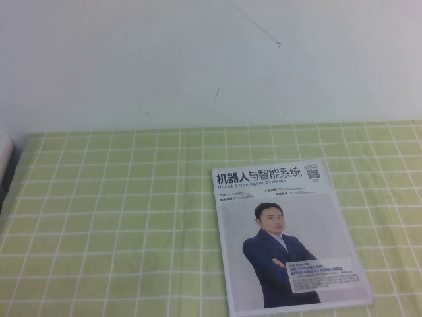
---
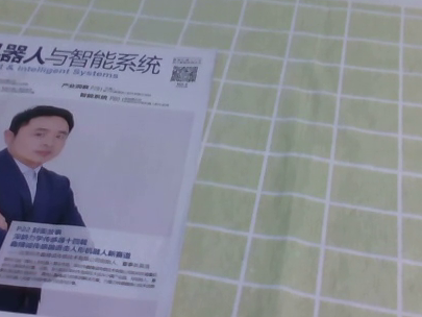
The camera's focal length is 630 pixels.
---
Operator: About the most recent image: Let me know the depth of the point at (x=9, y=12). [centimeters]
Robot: 59.6 centimetres
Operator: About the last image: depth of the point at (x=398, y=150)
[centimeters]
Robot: 48.0 centimetres
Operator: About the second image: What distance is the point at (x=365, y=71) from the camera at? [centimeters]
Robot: 54.6 centimetres
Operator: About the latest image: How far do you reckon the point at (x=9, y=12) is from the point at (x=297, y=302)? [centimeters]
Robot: 39.2 centimetres
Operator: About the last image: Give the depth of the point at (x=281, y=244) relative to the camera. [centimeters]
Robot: 41.3 centimetres
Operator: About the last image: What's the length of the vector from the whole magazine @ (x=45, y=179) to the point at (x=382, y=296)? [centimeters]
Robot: 24.1 centimetres
